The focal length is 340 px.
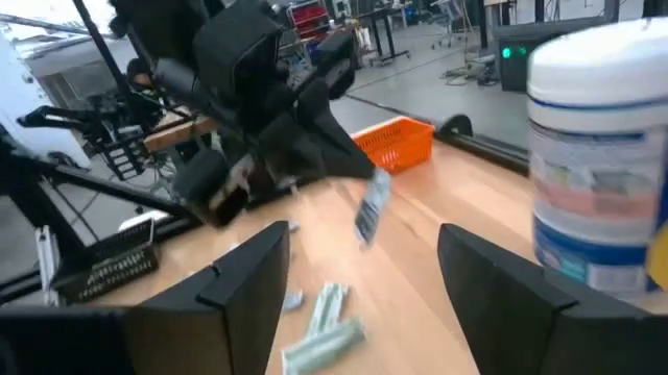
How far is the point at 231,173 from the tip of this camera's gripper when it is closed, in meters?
0.166

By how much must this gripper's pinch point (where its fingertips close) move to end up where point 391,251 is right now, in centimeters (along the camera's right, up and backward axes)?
(6.9, -6.8, -35.3)

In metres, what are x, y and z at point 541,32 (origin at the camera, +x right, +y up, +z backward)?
(1.688, 1.260, -2.723)

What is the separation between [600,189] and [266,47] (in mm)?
267

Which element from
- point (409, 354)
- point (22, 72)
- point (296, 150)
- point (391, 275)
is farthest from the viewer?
point (22, 72)

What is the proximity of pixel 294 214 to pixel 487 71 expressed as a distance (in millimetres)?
3564

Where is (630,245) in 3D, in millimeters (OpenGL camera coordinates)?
(238, -46, -268)

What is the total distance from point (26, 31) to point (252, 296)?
465.4cm

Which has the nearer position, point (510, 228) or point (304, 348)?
point (304, 348)

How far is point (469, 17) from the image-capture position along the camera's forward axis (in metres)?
3.270

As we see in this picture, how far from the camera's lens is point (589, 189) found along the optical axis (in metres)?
0.255

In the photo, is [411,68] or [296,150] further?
[411,68]

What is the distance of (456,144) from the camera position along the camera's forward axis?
69.4 centimetres

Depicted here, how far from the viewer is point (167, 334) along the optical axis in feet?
0.137

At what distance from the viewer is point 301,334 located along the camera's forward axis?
1.219ft

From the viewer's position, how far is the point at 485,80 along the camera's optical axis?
3468 millimetres

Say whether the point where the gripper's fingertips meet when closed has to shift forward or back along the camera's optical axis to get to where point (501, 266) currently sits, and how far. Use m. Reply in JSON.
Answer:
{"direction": "back", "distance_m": 0.035}

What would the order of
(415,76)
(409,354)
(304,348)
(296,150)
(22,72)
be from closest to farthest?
(296,150)
(409,354)
(304,348)
(22,72)
(415,76)

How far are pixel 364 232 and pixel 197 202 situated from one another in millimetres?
113

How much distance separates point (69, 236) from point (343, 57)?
0.599 metres

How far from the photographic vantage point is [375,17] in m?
4.332

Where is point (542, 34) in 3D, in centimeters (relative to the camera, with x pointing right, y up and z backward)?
(169.7, 124.3, -272.5)

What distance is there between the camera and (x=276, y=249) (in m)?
0.086

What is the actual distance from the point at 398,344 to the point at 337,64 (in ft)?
0.884

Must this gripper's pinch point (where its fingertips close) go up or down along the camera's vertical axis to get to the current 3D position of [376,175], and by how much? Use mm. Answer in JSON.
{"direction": "up", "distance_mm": 27}

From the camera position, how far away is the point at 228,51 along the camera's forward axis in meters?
0.225

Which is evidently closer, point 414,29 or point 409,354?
point 409,354
